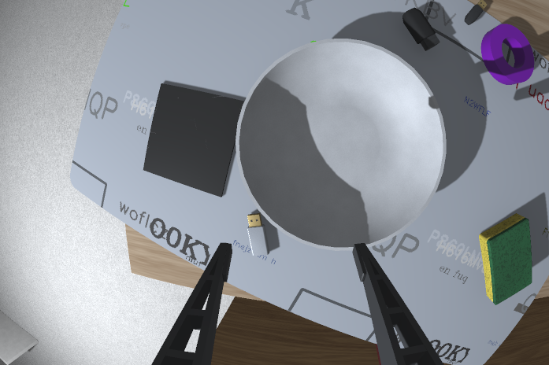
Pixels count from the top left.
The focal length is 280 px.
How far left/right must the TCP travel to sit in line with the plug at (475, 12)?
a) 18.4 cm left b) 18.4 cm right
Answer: b
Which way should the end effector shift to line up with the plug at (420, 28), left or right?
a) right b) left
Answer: a
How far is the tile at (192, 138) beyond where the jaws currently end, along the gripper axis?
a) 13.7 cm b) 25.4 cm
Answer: a
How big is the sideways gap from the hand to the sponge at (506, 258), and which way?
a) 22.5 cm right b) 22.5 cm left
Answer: a
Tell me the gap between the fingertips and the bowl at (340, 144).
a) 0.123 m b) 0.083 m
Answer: a
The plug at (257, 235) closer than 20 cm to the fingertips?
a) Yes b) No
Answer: a
